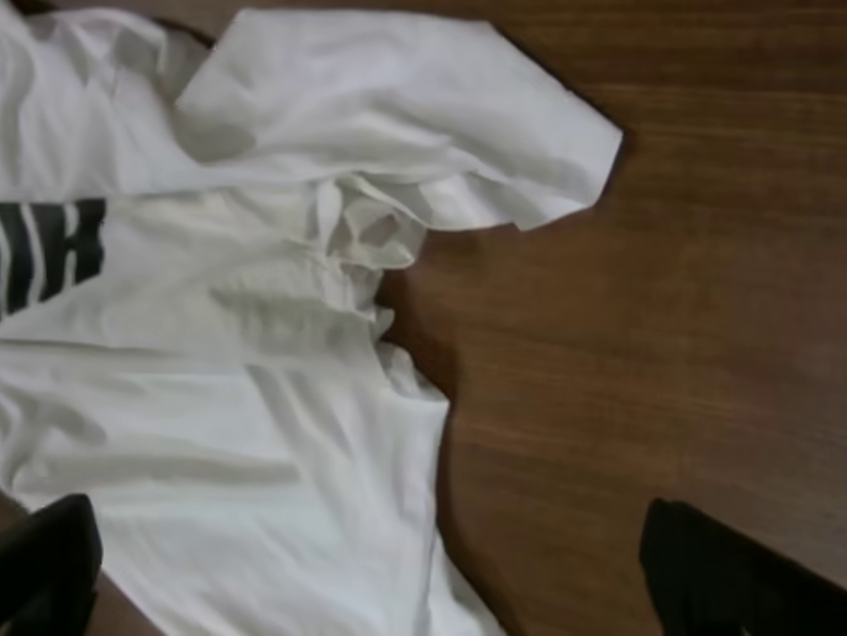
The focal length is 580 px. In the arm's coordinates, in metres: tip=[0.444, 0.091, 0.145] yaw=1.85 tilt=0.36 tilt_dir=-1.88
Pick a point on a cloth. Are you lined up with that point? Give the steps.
Cloth: at (124, 208)
Spot straight below the gripper: (498, 314)
Error right in the image ≈ -0.188 m
Error up in the image ≈ 0.040 m
Image right, in the arm's axes = (cos(yaw), sin(yaw)) = (cos(1.85), sin(1.85)) = (-0.276, 0.961)
Image up, in the arm's axes = (-sin(yaw), cos(yaw)) = (-0.961, -0.276)
Move = error right * image right + error up * image up = -0.188 * (-0.276, 0.961) + 0.040 * (-0.961, -0.276) = (0.013, -0.192) m
Goal = tip + move = (0.444, 0.091) + (0.013, -0.192) = (0.457, -0.101) m
Distance to move = sqrt(0.013^2 + (-0.192)^2) = 0.192 m
Lined up (within 0.02 m)? 0.192 >= 0.02, so no
